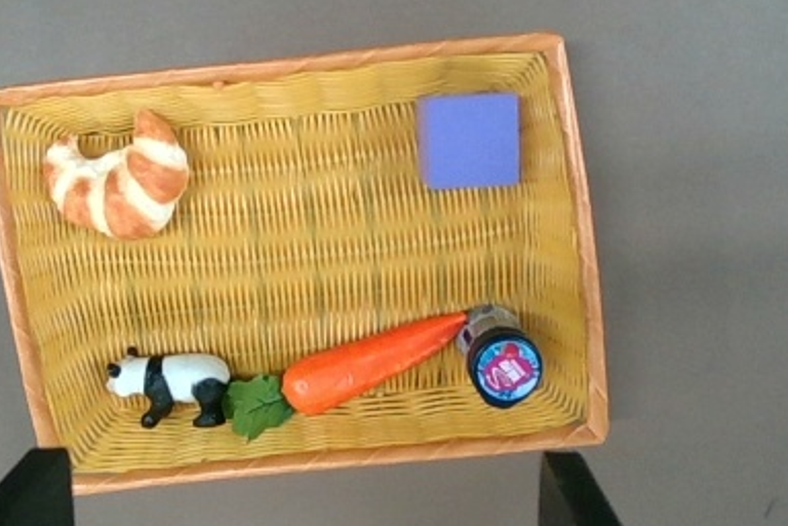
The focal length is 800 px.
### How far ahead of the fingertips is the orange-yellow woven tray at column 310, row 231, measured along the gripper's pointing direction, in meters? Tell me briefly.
Approx. 0.431 m.

